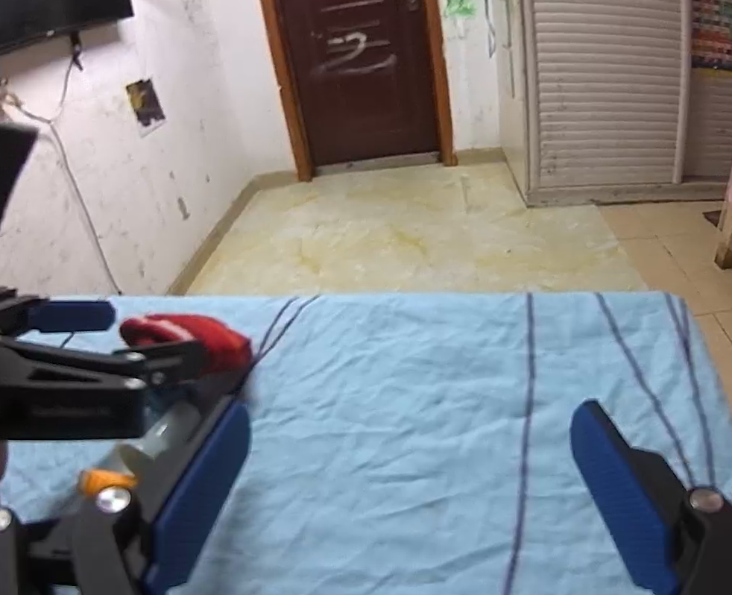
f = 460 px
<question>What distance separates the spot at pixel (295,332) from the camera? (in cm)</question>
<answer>29.6</answer>
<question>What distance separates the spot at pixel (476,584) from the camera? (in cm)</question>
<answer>15.1</answer>
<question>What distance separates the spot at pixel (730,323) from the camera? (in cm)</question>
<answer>112.4</answer>
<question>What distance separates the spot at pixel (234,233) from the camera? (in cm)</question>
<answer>223.3</answer>
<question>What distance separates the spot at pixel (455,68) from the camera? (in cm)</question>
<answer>215.1</answer>
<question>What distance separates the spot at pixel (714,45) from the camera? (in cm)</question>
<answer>134.2</answer>
